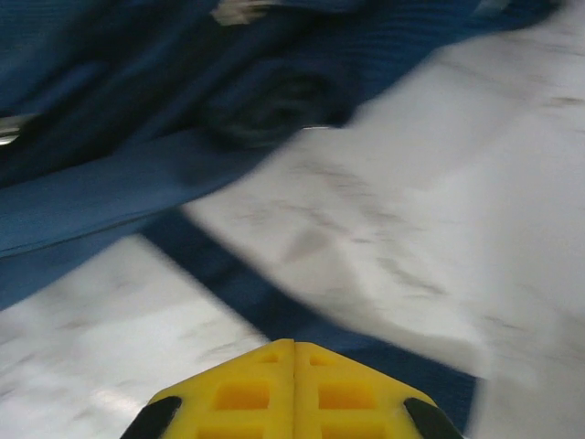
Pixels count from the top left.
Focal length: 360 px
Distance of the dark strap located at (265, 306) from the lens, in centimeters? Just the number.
16.3
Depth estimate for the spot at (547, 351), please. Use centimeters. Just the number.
14.7
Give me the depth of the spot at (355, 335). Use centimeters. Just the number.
15.6
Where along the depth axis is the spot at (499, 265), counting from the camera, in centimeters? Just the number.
15.5
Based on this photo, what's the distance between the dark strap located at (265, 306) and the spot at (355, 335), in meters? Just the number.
0.041
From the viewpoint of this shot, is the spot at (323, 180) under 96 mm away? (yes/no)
no
